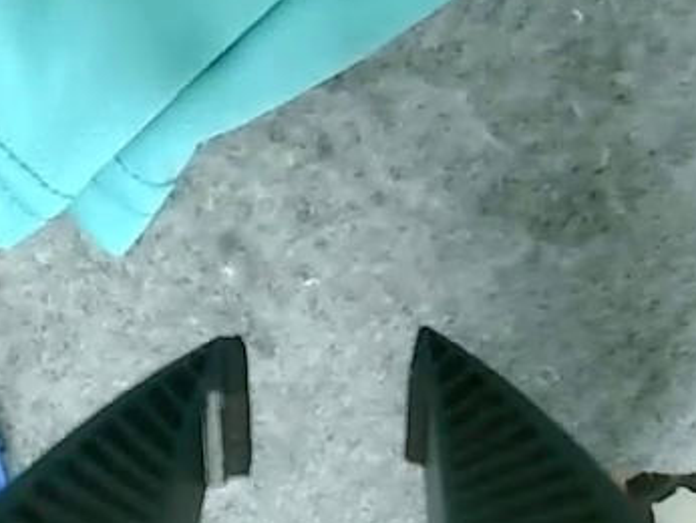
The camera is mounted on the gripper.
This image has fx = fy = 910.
more distant of point (334, 363) / point (439, 29): point (334, 363)
camera range to point (123, 515): 9.7 centimetres
d_depth(point (397, 387), point (306, 69)): 6.4 centimetres
line length point (334, 363) to point (439, 29): 8.0 centimetres
far object point (91, 487) vs point (61, 63): point (61, 63)
